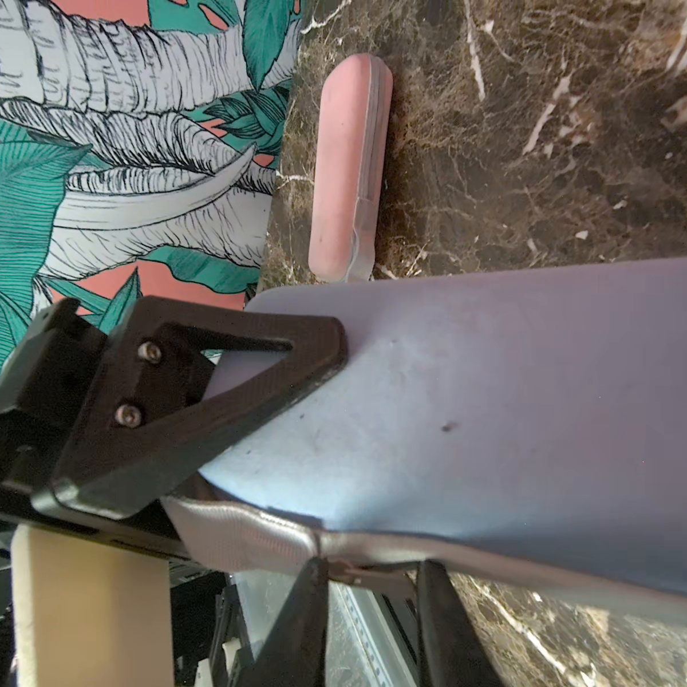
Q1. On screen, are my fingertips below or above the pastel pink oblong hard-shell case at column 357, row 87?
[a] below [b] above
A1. a

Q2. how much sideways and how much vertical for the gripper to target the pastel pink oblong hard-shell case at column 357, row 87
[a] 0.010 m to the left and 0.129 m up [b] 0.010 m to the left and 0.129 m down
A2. a

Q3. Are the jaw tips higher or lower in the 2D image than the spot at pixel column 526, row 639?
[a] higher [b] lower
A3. a

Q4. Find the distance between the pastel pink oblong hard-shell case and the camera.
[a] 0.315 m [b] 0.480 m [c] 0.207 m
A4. a

